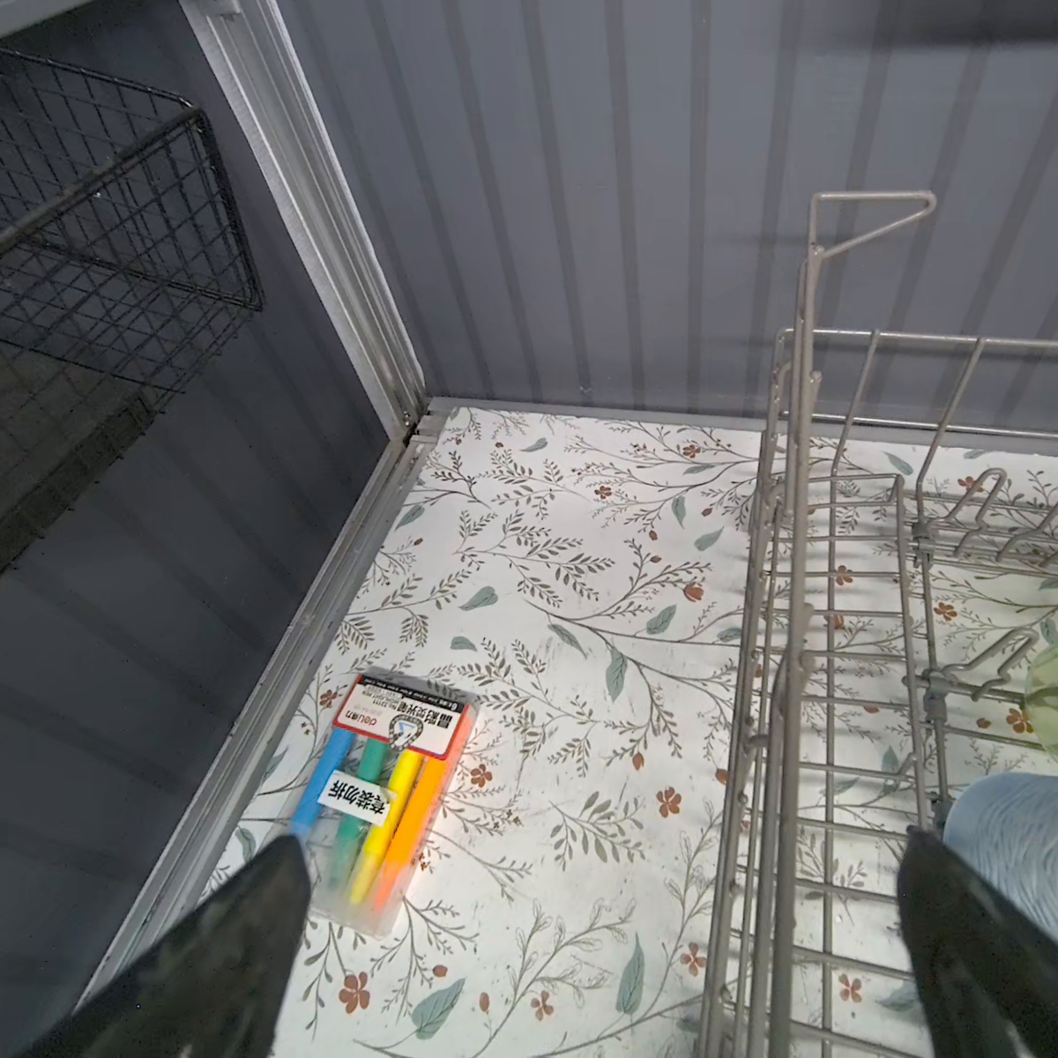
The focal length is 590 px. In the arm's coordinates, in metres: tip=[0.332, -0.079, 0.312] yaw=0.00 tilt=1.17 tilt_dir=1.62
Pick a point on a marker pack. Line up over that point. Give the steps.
Marker pack: pixel (385, 805)
Where the gripper would land: (652, 1009)
Offset right in the picture ≈ -0.164 m
Offset up in the picture ≈ 0.099 m
Picture right, in the arm's axes = (cos(yaw), sin(yaw)) = (cos(0.00), sin(0.00)) = (1.000, 0.000)
Picture up, in the arm's axes = (-sin(yaw), cos(yaw)) = (0.000, 1.000)
Move = offset right · picture right + offset up · picture up = -0.164 · (1.000, 0.000) + 0.099 · (0.000, 1.000) = (-0.164, 0.099) m
Target = tip + move = (0.332, -0.079) + (-0.164, 0.099) = (0.168, 0.020) m
Distance to move = √((-0.164)² + 0.099²) = 0.192 m
Lined up to begin with (within 0.02 m)? 0.192 ≥ 0.02, so no
